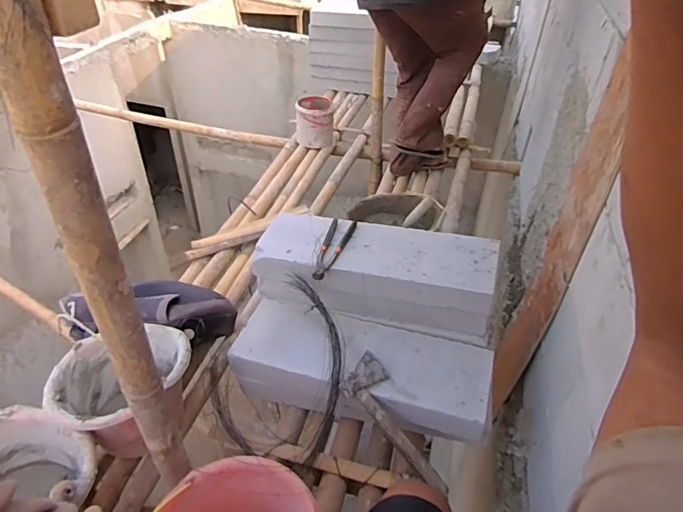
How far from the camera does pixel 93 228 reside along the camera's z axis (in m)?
0.548

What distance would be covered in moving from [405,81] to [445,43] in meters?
0.267

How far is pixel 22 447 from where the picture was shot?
0.962 m

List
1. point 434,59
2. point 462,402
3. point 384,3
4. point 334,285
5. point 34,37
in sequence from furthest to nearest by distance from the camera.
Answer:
point 434,59 > point 384,3 > point 334,285 > point 462,402 > point 34,37

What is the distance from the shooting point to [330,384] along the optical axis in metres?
1.053

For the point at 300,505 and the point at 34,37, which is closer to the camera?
the point at 34,37

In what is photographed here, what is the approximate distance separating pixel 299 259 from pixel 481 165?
1.525 meters

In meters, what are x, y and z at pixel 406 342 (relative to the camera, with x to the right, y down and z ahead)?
(0.159, 0.211, 1.150)

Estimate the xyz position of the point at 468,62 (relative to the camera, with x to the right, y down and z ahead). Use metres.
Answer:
(0.471, -0.718, 1.740)

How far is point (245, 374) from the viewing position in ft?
3.746

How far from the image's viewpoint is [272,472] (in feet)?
2.768

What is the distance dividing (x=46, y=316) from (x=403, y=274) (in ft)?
6.810

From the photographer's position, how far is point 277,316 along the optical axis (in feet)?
3.872

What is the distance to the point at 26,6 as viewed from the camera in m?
0.393

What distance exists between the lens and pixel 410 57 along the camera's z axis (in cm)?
179.1

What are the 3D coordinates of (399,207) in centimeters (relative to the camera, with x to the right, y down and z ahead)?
(19.1, -16.0, 155.3)

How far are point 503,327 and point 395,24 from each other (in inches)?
44.37

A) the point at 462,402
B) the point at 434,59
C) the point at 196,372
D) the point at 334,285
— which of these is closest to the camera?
the point at 462,402

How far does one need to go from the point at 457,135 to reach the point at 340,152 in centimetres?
58.3

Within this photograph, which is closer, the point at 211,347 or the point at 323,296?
the point at 323,296

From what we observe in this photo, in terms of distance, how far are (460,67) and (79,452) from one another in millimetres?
1657

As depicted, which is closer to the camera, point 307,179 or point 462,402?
point 462,402

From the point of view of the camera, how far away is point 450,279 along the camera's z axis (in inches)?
42.09
